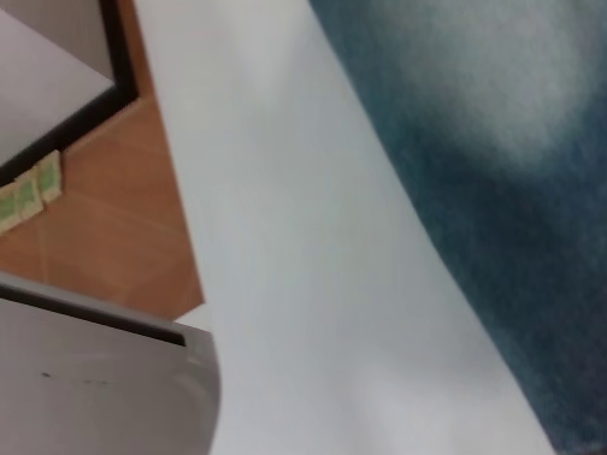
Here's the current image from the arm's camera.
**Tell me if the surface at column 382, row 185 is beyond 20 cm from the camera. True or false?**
true

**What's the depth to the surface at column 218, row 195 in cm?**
33.4 cm

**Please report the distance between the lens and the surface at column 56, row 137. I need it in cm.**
157.2 cm

